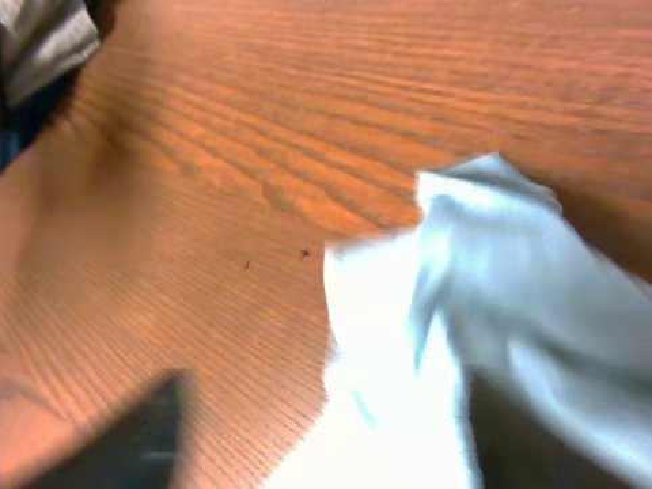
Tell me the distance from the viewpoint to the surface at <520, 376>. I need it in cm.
17.1 cm.

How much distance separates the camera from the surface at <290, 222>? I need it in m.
0.247 m.

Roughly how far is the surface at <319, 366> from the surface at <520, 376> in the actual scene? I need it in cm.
8.9 cm.

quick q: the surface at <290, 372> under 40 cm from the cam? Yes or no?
Yes.

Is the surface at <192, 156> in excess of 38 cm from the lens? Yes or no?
No.

